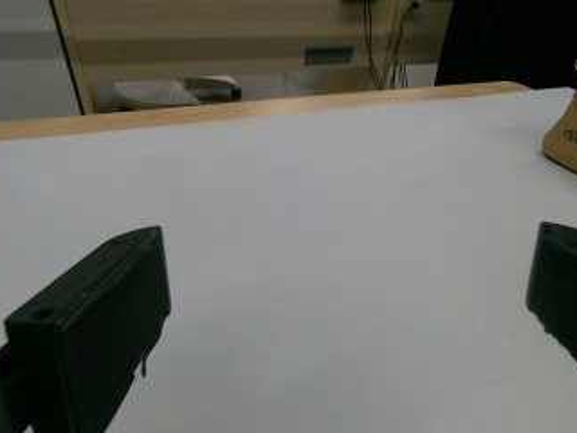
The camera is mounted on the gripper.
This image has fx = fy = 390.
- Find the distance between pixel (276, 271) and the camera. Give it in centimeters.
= 24.4
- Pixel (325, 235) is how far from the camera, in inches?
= 10.8
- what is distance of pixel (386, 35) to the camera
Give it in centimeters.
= 151.2
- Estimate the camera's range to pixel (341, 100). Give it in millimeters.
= 544
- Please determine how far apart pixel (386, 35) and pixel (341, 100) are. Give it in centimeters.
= 115.4
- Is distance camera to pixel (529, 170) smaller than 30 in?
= Yes
